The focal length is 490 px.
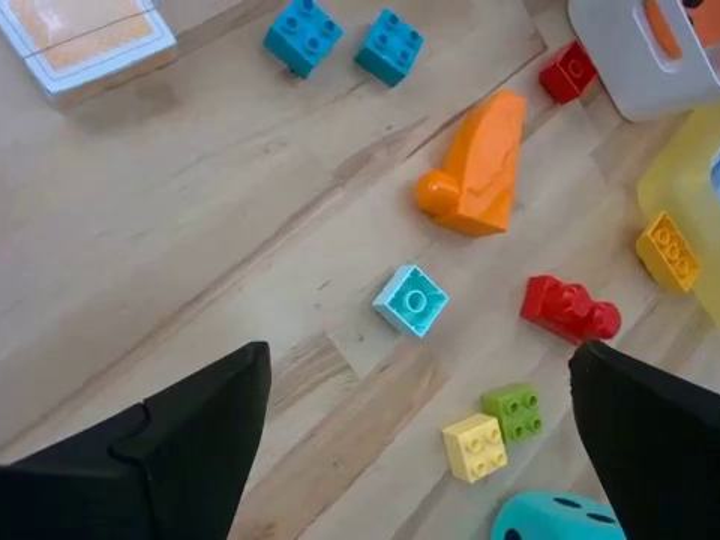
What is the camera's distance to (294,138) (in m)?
0.29

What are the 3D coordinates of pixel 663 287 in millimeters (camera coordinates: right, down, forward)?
(264, 15, 411)

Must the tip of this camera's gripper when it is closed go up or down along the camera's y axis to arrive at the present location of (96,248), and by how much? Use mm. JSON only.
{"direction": "up", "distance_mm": 31}

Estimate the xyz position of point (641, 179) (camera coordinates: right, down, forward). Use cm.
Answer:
(24.3, -7.8, 41.0)

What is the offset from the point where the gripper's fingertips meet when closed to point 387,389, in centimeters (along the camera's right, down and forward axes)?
(0.4, 5.4, 19.3)

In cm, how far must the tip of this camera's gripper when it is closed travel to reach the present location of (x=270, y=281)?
18.3

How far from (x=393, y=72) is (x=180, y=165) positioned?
141 mm

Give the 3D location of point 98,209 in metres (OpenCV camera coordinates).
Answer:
(-0.132, -0.031, 0.249)

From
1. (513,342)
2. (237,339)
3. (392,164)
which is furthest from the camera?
(513,342)

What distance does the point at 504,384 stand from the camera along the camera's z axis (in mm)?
337

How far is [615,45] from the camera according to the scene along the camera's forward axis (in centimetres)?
36.7

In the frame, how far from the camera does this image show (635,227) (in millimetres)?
403

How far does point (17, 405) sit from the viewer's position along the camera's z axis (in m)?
0.23

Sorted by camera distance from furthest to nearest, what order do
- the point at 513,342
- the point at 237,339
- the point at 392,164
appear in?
the point at 513,342 → the point at 392,164 → the point at 237,339

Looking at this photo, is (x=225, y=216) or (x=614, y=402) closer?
(x=614, y=402)

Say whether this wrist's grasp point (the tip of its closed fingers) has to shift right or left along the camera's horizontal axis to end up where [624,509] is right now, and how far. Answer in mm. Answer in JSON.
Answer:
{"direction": "right", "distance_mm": 33}

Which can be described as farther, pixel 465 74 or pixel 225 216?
pixel 465 74

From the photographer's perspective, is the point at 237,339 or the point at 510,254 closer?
the point at 237,339

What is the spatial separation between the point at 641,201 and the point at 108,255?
401 mm

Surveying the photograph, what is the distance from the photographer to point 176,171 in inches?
10.41

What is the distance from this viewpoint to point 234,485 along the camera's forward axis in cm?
8.8

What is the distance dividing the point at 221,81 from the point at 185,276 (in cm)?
11.2

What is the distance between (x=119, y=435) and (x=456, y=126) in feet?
1.04

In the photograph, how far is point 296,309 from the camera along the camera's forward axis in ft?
0.93

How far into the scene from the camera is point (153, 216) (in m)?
0.26

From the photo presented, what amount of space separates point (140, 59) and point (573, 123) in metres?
0.31

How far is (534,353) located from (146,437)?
1.072 feet
